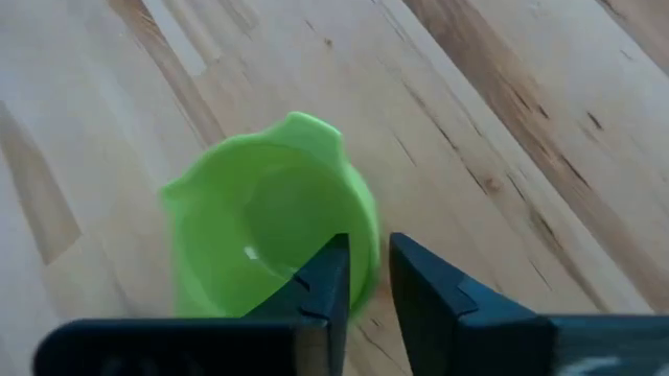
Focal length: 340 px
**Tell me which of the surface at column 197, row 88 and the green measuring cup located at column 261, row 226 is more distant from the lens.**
surface at column 197, row 88

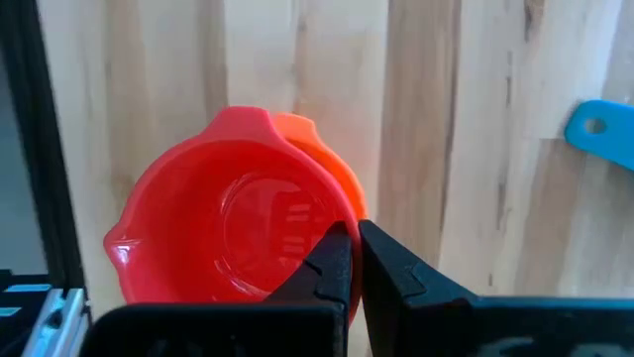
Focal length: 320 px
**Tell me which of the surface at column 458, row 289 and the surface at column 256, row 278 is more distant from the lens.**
surface at column 256, row 278

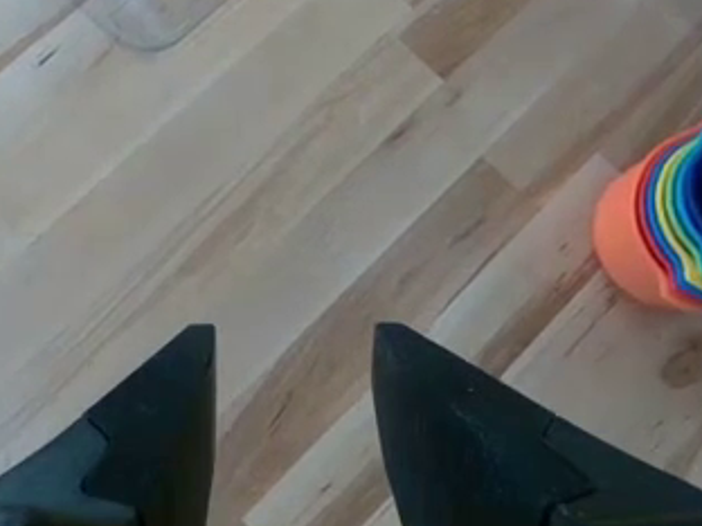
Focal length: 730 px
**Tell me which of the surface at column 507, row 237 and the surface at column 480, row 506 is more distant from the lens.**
surface at column 507, row 237

